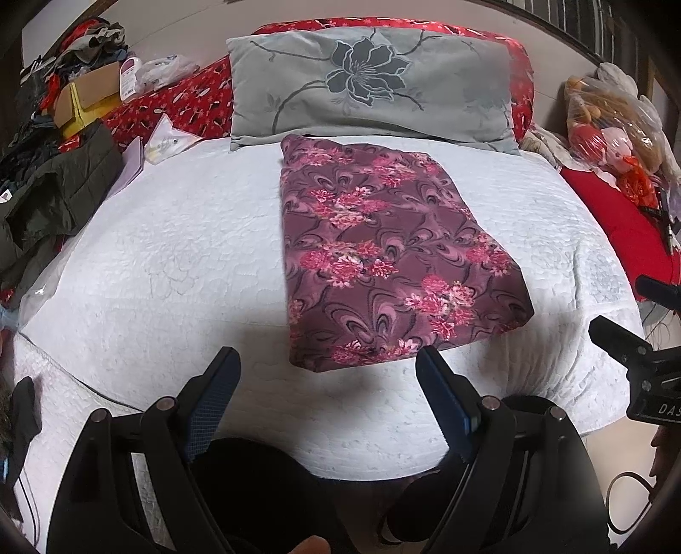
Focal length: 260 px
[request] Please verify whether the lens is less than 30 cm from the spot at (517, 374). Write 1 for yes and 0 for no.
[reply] 1
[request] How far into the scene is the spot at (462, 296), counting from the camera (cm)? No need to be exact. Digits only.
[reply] 21
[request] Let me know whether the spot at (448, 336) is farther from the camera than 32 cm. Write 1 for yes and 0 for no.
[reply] 0
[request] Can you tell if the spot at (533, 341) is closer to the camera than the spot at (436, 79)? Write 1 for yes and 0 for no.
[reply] 1
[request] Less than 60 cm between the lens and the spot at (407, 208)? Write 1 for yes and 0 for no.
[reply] 1
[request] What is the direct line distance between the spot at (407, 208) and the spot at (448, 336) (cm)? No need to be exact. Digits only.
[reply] 13
